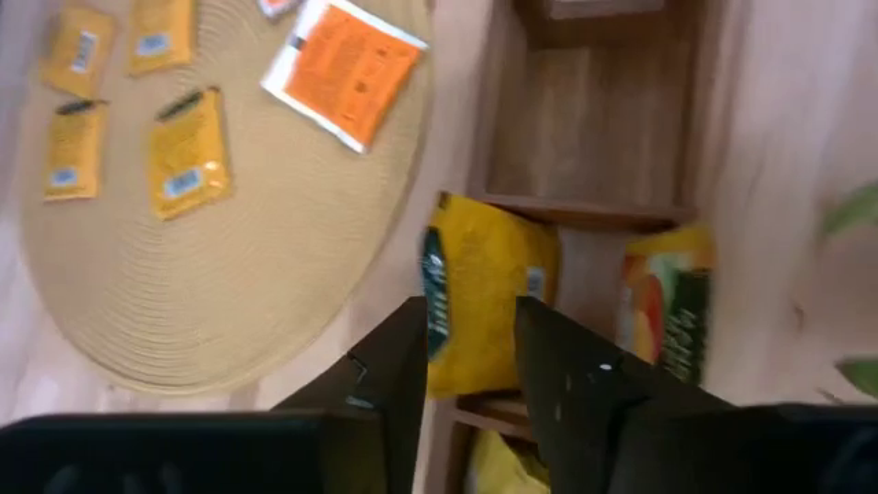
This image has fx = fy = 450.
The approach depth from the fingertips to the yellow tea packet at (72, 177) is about 22.9cm.
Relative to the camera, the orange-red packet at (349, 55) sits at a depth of 23.7cm.
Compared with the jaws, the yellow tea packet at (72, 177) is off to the left.
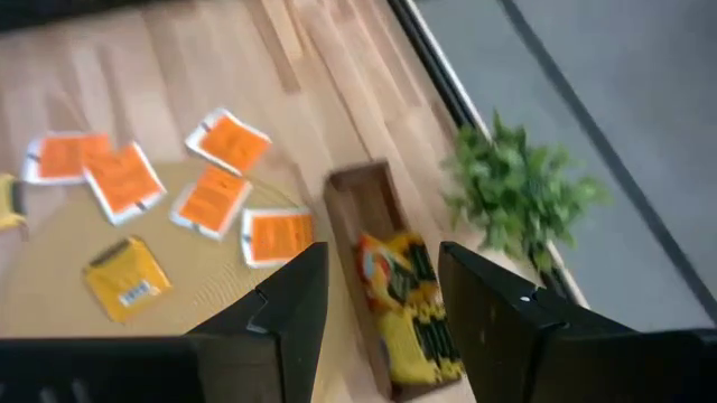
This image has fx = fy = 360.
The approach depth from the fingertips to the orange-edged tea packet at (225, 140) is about 36.0cm.
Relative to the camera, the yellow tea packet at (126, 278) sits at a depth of 39.3cm.
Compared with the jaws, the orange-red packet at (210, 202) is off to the left.
